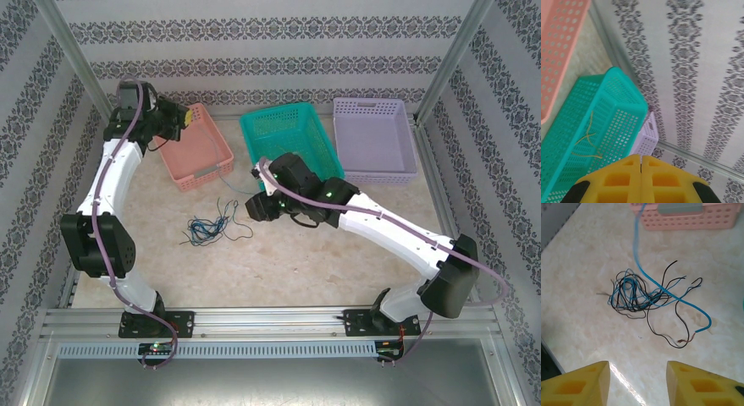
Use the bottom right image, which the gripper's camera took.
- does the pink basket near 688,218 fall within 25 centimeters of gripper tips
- nope
